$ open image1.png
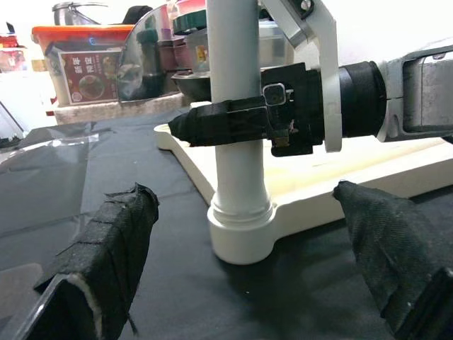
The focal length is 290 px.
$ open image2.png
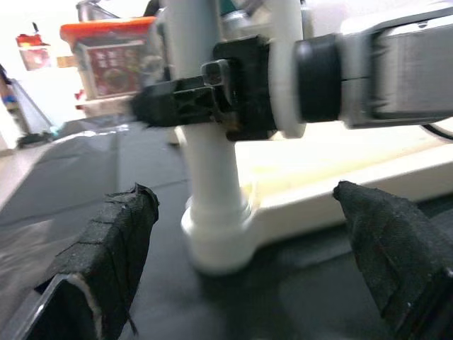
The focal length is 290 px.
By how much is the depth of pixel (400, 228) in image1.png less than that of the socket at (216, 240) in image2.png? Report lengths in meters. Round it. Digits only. 0.14
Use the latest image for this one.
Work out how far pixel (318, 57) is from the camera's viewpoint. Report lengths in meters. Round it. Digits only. 0.14
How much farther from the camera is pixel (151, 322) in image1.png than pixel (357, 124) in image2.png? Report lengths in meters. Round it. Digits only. 0.04
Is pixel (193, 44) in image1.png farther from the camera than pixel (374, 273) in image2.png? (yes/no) yes
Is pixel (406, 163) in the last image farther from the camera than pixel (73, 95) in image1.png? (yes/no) no
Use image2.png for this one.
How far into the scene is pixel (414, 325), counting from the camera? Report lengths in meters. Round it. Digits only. 0.07
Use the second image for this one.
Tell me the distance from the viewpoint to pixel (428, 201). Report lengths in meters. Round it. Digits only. 0.26
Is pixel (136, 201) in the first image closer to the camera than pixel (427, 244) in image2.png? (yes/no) no
